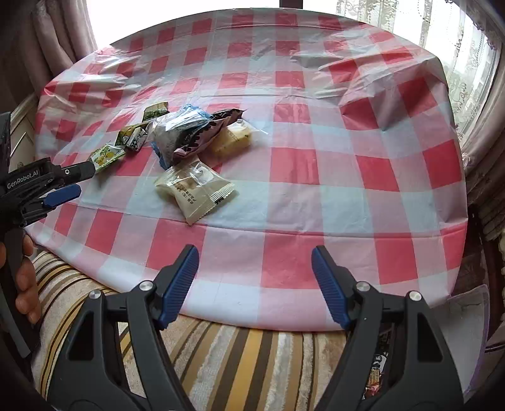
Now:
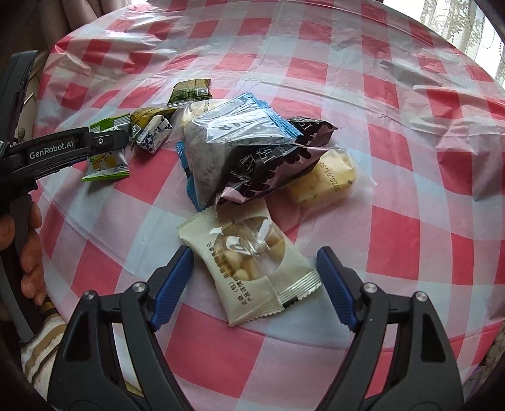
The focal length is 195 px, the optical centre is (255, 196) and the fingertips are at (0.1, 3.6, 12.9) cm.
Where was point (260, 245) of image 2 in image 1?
[196, 173]
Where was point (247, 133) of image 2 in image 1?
[185, 122]
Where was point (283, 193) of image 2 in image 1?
[209, 151]
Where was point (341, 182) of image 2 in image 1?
[240, 137]
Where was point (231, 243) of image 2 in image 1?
[182, 177]
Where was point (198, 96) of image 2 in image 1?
[160, 113]
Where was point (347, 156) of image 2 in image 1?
[245, 122]
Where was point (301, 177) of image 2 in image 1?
[214, 137]
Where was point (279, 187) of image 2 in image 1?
[204, 144]
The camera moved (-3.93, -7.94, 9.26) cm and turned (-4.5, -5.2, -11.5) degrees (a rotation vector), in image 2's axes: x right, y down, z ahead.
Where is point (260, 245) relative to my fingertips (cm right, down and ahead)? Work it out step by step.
Match in image 1: (196, 173)
Lens distortion: small
Without the rotation = (196, 173) rotated by (4.5, 5.2, 11.5) degrees = (221, 149)
Shift in y = 149 - 245 = -96 px
Pixels from centre = 149 - 196 = -47 px
Depth = (focal length * move down - pixels from centre * move ahead) / shift = (195 * (-7.94) - (-47) * 9.26) / (-96) = (-1548.3 - (-435.22)) / (-96) = -1113.08 / (-96) = 11.6 cm
Right of the camera = (x - centre x) * depth / focal length = (260 - 255) * 11.6 / 195 = 0.3 cm
Down from the camera = (y - centre y) * depth / focal length = (245 - 196) * 11.6 / 195 = 2.9 cm
Offset = (right, down, depth) - fingertips = (0.3, 2.9, 11.6) - (0.1, 3.6, 12.9) = (0.2, -0.7, -1.3) cm
Would the fingertips close on that exact spot? yes
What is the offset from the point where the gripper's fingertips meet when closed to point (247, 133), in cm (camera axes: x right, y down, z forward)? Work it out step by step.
Match in image 1: (185, 122)
Lens distortion: too large to triangulate
Depth ~ 11.8 cm
Right of the camera = (x - centre x) * depth / focal length = (247 - 255) * 11.8 / 195 = -0.5 cm
Down from the camera = (y - centre y) * depth / focal length = (133 - 196) * 11.8 / 195 = -3.8 cm
Offset = (right, down, depth) - fingertips = (-0.5, -3.8, 11.8) - (0.1, 3.6, 12.9) = (-0.6, -7.4, -1.1) cm
Would the fingertips close on that exact spot? no
